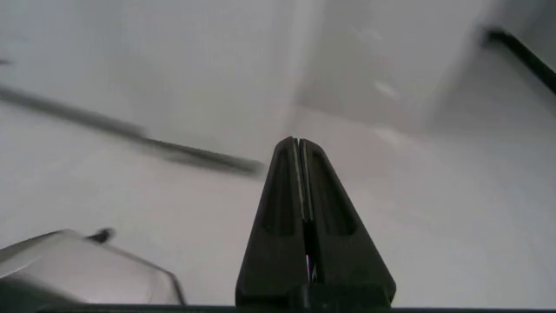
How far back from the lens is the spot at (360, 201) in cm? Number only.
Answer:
93.4
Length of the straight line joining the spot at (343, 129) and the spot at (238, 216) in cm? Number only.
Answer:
60.1
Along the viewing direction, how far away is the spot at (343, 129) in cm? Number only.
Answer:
119.5
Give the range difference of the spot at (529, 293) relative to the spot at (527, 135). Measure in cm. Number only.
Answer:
-54.5
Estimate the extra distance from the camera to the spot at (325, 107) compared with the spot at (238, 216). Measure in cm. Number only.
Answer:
44.1
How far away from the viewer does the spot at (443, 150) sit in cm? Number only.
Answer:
116.9
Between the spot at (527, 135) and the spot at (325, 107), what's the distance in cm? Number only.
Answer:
96.3
